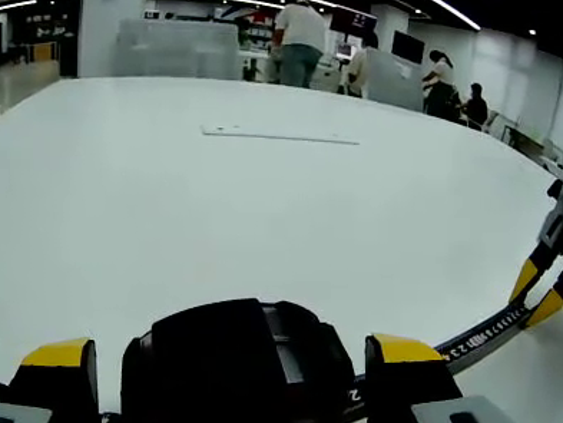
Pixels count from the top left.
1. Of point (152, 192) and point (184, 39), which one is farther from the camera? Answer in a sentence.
I think point (184, 39).
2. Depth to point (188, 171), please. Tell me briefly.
About 337 mm.
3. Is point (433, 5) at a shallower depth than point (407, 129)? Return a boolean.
false
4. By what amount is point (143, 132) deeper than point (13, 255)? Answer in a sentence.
Depth difference is 252 mm.
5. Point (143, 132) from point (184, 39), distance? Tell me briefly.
807 mm or so.
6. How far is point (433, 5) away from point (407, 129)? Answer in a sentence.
That's roughly 6310 mm.
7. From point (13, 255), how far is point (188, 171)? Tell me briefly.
215 mm
